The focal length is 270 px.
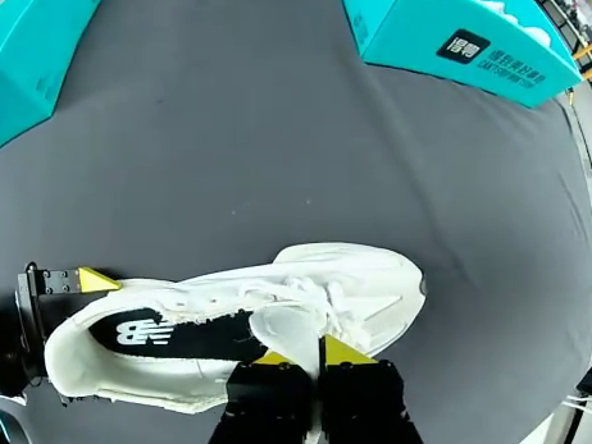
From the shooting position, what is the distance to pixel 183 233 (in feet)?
0.739

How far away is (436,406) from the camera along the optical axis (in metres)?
0.232

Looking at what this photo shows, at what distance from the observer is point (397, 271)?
0.168 m

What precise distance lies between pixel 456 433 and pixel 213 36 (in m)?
0.597

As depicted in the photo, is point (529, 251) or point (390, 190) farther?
point (529, 251)

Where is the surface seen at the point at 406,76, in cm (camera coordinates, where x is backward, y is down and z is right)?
(-28.2, -18.6, 13.4)

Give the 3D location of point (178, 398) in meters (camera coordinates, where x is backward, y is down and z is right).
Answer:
(-0.130, 0.108, -0.076)

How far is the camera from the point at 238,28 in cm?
26.1

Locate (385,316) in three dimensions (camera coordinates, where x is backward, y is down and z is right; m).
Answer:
(-0.156, 0.060, 0.056)

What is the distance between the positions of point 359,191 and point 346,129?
65 mm

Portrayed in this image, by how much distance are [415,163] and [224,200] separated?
0.199m

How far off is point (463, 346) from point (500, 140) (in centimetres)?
29.1

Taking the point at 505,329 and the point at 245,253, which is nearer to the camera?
the point at 245,253

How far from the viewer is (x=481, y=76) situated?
0.885 ft

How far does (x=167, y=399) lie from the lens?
5.07 inches

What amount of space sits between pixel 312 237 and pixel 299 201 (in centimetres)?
3.4

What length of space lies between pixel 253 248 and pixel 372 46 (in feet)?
0.827

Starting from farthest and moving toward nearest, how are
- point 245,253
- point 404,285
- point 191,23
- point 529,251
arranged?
point 529,251
point 191,23
point 245,253
point 404,285

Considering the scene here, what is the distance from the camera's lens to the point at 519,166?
0.295 m

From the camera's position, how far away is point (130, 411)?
18.9 centimetres

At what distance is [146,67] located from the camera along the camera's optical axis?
240 millimetres

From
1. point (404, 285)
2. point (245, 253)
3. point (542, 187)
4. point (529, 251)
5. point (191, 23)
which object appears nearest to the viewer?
point (404, 285)

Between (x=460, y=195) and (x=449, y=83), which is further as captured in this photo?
(x=449, y=83)
